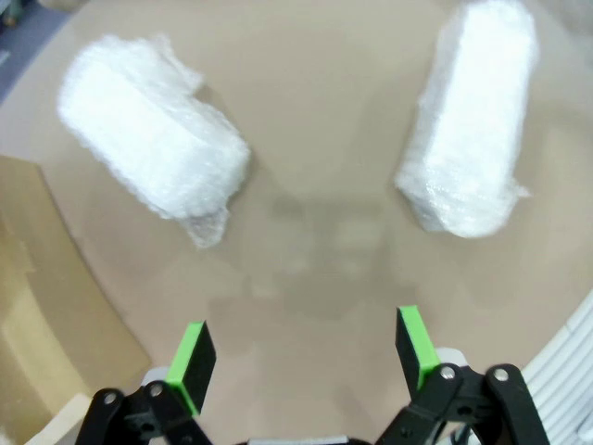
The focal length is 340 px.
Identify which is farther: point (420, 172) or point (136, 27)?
point (136, 27)

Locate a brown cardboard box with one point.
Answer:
(37, 316)

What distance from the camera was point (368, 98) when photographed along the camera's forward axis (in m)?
0.248

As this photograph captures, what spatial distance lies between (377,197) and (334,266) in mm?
61

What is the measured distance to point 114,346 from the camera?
0.231 m

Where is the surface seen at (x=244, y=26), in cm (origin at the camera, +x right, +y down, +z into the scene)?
(-4.9, -17.8, 25.9)

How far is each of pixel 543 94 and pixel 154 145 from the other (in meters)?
0.320

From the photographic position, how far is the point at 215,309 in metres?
0.256

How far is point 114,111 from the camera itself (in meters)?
0.180

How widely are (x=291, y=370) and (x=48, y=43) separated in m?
0.453

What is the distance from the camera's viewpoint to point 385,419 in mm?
244

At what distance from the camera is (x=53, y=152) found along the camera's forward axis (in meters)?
0.275

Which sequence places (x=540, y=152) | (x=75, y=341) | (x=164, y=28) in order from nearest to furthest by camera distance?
(x=75, y=341)
(x=540, y=152)
(x=164, y=28)

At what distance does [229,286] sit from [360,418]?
155mm

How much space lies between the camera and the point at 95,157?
0.883 ft

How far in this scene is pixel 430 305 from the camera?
242 mm

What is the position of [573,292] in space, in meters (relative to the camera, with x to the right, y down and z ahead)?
(0.248, 0.059, 0.230)

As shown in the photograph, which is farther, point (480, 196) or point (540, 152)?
point (540, 152)
